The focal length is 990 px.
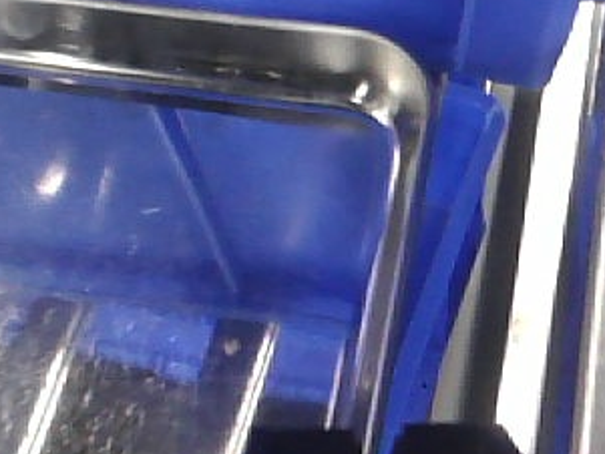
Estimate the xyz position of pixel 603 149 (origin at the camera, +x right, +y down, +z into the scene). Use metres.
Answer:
(0.076, -0.020, 0.248)

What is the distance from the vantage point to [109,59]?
1.009ft

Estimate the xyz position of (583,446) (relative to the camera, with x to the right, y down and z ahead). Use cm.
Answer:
(6.1, 4.8, 21.1)

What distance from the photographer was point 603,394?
0.696 feet

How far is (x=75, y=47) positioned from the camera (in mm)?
307

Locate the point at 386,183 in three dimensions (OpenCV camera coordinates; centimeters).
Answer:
(2.7, -1.4, 31.9)

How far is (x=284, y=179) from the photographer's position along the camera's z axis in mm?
325

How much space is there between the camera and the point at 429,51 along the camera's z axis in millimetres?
288

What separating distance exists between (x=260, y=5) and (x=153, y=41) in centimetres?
3.3

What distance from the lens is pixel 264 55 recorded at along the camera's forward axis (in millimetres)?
287

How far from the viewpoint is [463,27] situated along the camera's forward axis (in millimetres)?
275

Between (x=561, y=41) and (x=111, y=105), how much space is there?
0.148 metres

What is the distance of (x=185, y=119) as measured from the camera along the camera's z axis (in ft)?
1.090

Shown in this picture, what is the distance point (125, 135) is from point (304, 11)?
0.079 m

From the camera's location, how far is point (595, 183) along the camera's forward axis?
247 millimetres
